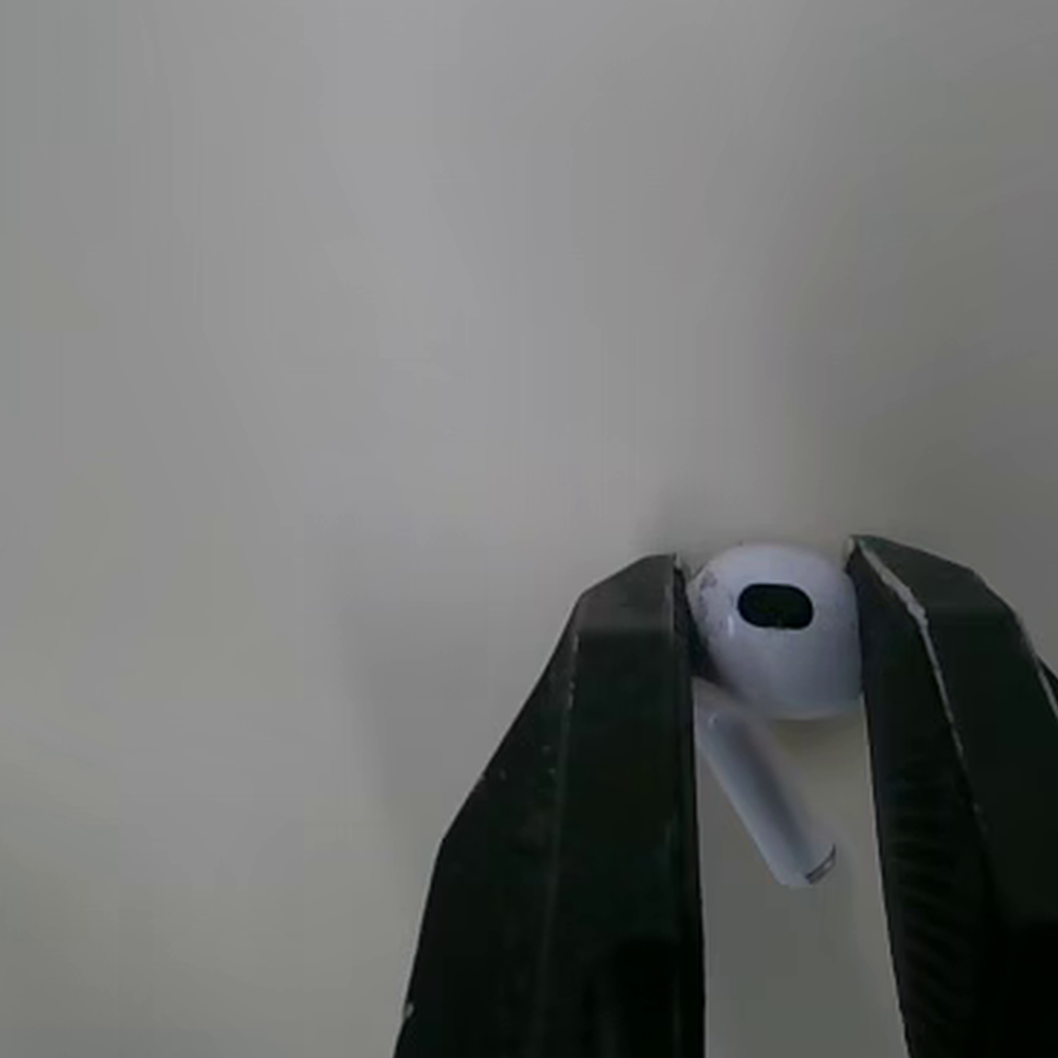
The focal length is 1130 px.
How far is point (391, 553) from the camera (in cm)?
11.0
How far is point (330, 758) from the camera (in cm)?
11.6
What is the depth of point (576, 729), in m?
0.072
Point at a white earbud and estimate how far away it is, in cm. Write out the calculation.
Pixel: (773, 605)
Opposite edges: (770, 546), (786, 881)
Size in pixels = √((786 - 770)² + (881 - 546)²) = 335 px
True size ≈ 3.2 cm
Distance = focal length · true size / size in pixels = 1130 · 3.2 / 335 = 10.8 cm
